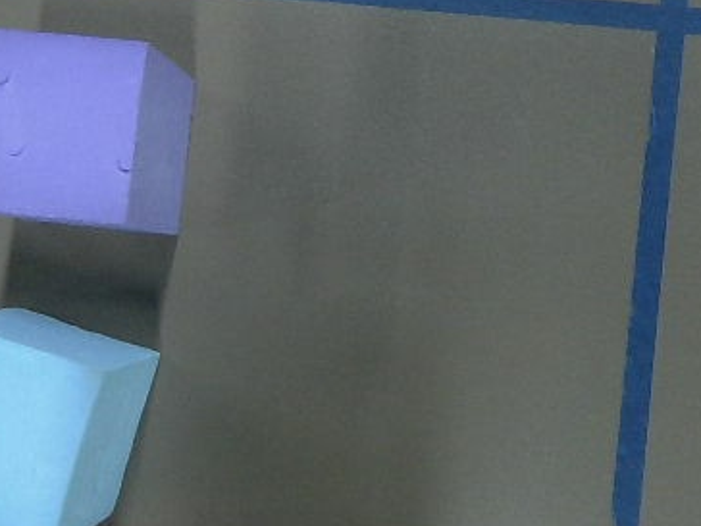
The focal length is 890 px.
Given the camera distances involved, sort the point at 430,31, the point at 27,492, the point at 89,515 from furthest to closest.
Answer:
the point at 430,31, the point at 89,515, the point at 27,492

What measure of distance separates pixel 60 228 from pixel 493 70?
0.178 m

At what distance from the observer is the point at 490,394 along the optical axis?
1.087 feet

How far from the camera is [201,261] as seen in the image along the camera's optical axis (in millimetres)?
340

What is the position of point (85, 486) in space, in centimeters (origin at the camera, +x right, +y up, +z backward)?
(-8.7, -7.3, -30.0)

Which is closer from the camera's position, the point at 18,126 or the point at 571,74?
the point at 18,126

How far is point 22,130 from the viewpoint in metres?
0.283

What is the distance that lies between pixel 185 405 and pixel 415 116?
13.9 centimetres

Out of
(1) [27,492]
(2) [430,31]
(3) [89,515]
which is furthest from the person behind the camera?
(2) [430,31]

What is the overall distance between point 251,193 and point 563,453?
0.150 meters

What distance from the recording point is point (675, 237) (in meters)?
0.327

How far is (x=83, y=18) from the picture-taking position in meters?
0.344

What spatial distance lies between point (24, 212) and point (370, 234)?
12.4 cm

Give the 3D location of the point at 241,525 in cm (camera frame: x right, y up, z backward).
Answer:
(-4.0, -9.7, -33.8)

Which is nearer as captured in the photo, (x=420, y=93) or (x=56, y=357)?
(x=56, y=357)

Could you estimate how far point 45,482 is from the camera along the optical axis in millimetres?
282

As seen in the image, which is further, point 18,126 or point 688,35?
point 688,35

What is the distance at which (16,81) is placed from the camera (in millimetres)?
283

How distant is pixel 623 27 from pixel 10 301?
0.841 ft

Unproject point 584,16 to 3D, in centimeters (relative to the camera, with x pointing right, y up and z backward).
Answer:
(8.8, 9.3, -32.9)

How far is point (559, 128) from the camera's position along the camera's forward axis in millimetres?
330

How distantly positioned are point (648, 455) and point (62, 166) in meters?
0.227

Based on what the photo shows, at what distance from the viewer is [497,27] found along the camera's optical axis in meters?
0.332
